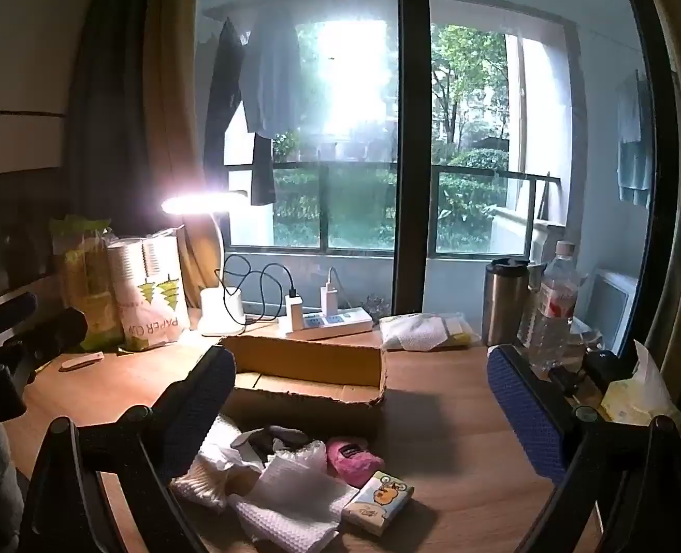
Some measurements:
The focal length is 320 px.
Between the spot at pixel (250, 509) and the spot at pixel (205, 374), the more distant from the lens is the spot at pixel (250, 509).
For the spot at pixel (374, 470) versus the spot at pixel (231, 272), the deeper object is the spot at pixel (231, 272).
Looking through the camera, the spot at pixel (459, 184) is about 192 centimeters away.
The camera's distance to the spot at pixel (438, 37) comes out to 148 centimeters.
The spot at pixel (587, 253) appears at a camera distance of 179 centimeters.
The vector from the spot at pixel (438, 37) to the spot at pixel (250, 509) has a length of 221 centimeters.
